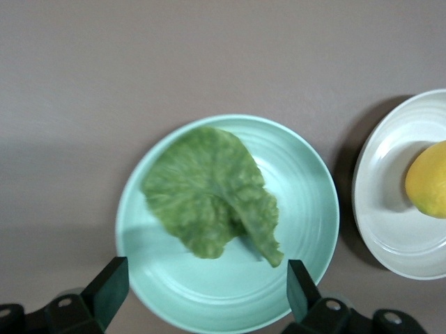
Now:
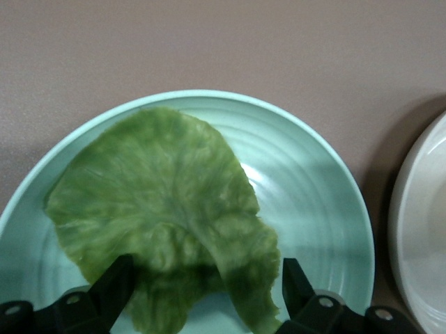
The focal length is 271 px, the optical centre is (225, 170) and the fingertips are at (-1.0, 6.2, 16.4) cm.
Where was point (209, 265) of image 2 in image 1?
[235, 218]
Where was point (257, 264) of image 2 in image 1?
[264, 217]
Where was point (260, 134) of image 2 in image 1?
[264, 136]
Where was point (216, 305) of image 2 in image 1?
[241, 243]
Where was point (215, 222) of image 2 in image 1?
[238, 192]
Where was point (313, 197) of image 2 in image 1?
[299, 174]
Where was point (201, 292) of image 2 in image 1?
[231, 235]
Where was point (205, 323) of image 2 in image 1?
[235, 254]
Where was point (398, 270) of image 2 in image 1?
[356, 217]
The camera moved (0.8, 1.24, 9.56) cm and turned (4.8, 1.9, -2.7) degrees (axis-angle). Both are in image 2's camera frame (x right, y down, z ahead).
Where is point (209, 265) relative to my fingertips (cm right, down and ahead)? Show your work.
Match in image 1: (235, 218)
Lens distortion: small
Corrected for the turn = (235, 218) rotated by (-4.8, -1.9, 2.7) degrees = (223, 242)
Shift in y = 242 - 265 = -23 px
Pixels from centre = 242 - 170 = 72 px
Depth = (focal length · move down - pixels from centre · move ahead) / shift = (271 · 1.24 - 72 · 9.56) / (-23) = (336.04 - 688.32) / (-23) = -352.28 / (-23) = 15.3 cm
Right of the camera = (x - centre x) · depth / focal length = (209 - 225) · 15.3 / 271 = -0.9 cm
Down from the camera = (y - centre y) · depth / focal length = (265 - 170) · 15.3 / 271 = 5.4 cm
From the fingertips = (right, down, depth) - fingertips = (-0.9, 5.4, 15.3) - (-1.0, 6.2, 16.4) = (0.1, -0.8, -1.1) cm
Between the fingers? yes
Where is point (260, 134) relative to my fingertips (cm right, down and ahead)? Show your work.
Match in image 1: (264, 136)
Lens distortion: small
Corrected for the turn = (264, 136) rotated by (-4.8, -1.9, 2.7) degrees = (256, 161)
Shift in y = 161 - 134 = 27 px
Pixels from centre = 161 - 170 = -9 px
Depth = (focal length · move down - pixels from centre · move ahead) / shift = (271 · 1.24 - (-9) · 9.56) / 27 = (336.04 - (-86.04)) / 27 = 422.08 / 27 = 15.6 cm
Right of the camera = (x - centre x) · depth / focal length = (260 - 225) · 15.6 / 271 = 2.0 cm
Down from the camera = (y - centre y) · depth / focal length = (134 - 170) · 15.6 / 271 = -2.1 cm
From the fingertips = (right, down, depth) - fingertips = (2.0, -2.1, 15.6) - (-1.0, 6.2, 16.4) = (3.0, -8.3, -0.8) cm
Between the fingers? no
